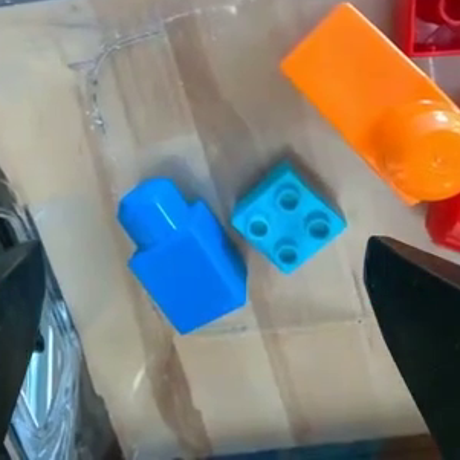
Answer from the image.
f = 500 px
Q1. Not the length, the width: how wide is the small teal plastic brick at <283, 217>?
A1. Around 3.4 centimeters, I'd say.

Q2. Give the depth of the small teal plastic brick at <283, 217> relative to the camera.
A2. About 19.2 centimeters from the camera.

